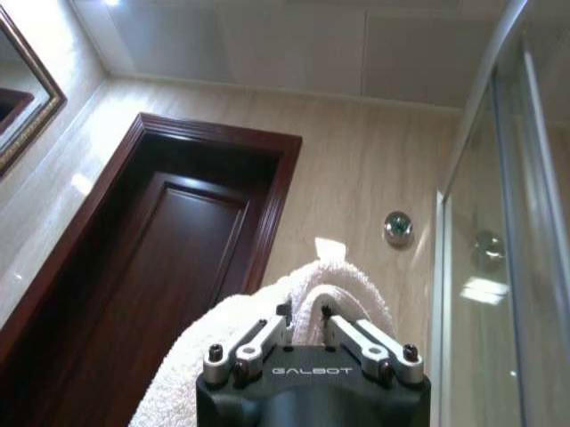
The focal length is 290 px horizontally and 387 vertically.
Query: So how far is the spot at pixel (347,205) from the spot at pixel (246,122) in centimeters? Leave out the unit.
Result: 56.5
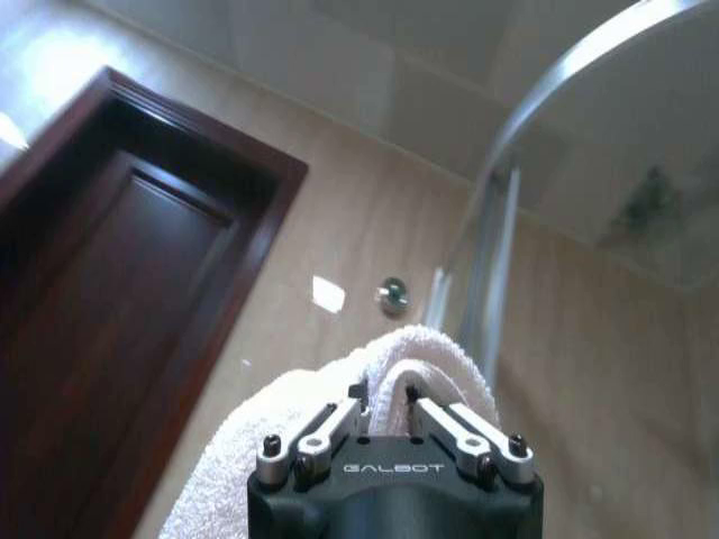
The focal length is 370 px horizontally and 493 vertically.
Query: So how far is the spot at pixel (448,104) from the spot at pixel (12,423) in centimeters? Leave out the unit.
Result: 143.2
